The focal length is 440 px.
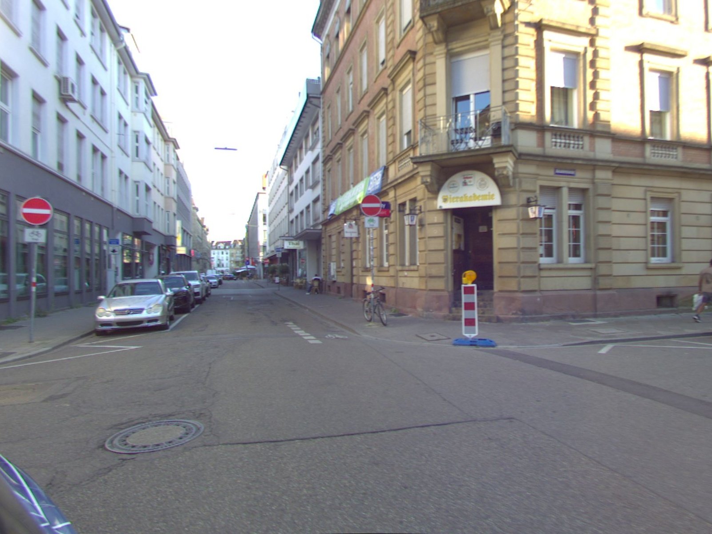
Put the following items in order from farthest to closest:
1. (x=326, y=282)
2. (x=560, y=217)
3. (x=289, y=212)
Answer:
(x=289, y=212) > (x=326, y=282) > (x=560, y=217)

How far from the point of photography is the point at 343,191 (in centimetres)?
2353

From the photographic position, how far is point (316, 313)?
56.3 feet

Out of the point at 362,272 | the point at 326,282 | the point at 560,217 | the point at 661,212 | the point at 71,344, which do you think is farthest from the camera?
the point at 326,282

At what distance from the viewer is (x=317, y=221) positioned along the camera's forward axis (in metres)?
31.8

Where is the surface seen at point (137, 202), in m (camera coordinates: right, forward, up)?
(-15.74, 32.90, 4.53)

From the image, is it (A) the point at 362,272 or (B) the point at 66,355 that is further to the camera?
(A) the point at 362,272

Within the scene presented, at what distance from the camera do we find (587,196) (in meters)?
12.7

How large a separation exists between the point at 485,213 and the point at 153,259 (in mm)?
34275

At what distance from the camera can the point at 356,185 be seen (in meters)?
20.4

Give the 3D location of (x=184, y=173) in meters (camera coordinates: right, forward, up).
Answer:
(-24.58, 65.30, 13.12)

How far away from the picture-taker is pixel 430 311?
42.5ft

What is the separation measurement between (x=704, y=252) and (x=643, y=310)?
3.21 m

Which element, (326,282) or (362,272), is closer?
(362,272)

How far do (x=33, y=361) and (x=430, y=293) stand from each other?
30.7ft

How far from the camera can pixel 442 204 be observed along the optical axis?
1261cm

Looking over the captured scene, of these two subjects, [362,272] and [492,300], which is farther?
[362,272]

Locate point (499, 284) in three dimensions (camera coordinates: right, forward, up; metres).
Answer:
(3.95, 12.00, -0.47)

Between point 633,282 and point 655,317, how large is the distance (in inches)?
44.9

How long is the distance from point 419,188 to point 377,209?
1.84 meters

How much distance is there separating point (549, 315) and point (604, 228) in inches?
122

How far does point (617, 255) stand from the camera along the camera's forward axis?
506 inches

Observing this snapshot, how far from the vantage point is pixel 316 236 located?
30647mm
